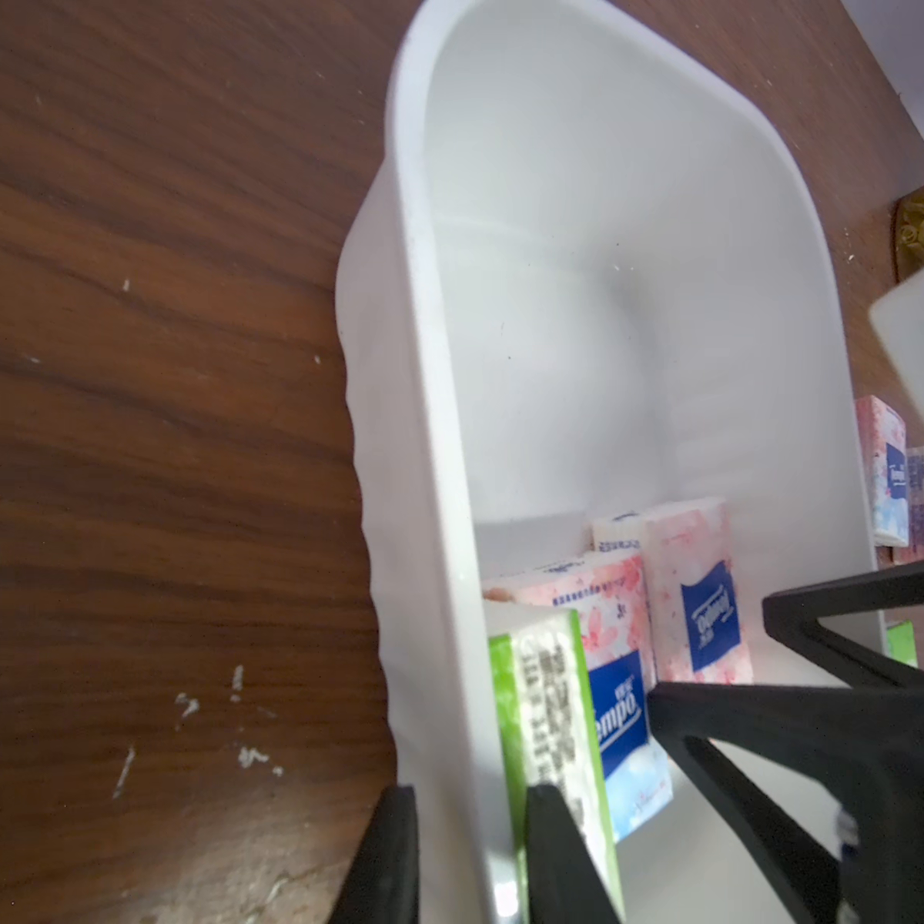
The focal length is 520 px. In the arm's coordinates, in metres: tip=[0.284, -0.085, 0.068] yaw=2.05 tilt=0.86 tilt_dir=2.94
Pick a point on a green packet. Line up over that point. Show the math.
Green packet: at (544, 720)
Spot straight below the gripper: (483, 791)
Offset right in the picture ~ 0.012 m
Offset up in the picture ~ 0.011 m
Picture right, in the arm's axes = (cos(yaw), sin(yaw)) = (cos(2.05), sin(2.05)) = (-0.461, 0.887)
Picture up, in the arm's axes = (-sin(yaw), cos(yaw)) = (-0.887, -0.461)
Move = offset right * picture right + offset up * picture up = 0.012 * (-0.461, 0.887) + 0.011 * (-0.887, -0.461) = (-0.015, 0.006) m
New position = tip + move = (0.284, -0.085) + (-0.015, 0.006) = (0.269, -0.079) m
Distance to move = sqrt((-0.015)**2 + 0.006**2) = 0.016 m
Lined up before moving (within 0.02 m)? 0.016 < 0.02, so yes
